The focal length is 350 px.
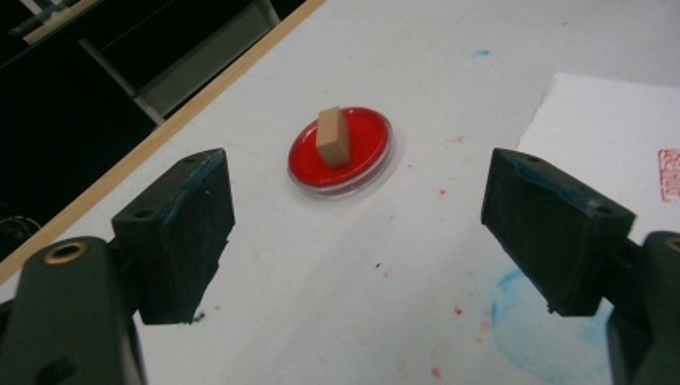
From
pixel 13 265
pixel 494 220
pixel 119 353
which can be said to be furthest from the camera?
pixel 13 265

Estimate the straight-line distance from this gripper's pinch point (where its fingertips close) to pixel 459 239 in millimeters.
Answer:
102

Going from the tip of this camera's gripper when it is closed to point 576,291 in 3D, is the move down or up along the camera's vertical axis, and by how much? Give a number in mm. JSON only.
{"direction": "down", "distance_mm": 26}

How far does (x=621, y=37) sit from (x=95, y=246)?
30.6 centimetres

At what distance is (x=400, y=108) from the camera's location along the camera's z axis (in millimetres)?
271

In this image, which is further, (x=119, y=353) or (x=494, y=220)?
(x=494, y=220)

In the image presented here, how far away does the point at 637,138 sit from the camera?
0.18 m

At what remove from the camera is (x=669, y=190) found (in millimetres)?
161

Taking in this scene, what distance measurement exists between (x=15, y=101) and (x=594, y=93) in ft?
5.62

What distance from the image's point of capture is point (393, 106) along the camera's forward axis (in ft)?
0.90

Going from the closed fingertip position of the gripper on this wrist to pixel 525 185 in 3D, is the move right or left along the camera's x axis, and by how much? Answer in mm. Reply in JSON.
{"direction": "right", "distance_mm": 42}

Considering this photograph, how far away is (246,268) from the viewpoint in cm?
22.9

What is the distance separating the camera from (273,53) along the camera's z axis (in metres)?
0.43

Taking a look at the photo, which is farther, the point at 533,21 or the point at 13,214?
the point at 13,214

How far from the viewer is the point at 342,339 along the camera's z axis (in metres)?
0.18

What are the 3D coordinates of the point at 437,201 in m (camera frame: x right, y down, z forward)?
(0.057, 0.005, 0.205)

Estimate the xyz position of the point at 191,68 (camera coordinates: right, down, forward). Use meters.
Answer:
(-0.678, -0.569, 1.579)

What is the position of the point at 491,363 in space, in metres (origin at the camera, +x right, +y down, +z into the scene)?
(0.064, 0.072, 0.145)

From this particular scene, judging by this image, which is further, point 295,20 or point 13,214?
point 13,214

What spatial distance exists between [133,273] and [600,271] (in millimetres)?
98

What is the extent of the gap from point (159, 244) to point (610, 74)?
0.26m

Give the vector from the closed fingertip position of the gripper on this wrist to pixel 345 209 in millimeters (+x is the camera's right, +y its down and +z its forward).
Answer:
(-1, 15, 120)

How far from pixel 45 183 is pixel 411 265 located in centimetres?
175.1

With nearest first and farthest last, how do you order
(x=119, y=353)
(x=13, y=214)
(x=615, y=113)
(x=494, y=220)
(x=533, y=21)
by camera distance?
(x=119, y=353), (x=494, y=220), (x=615, y=113), (x=533, y=21), (x=13, y=214)

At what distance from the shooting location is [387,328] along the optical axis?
17.1 cm

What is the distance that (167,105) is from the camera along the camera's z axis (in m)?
1.57

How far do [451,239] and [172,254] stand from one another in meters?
0.15
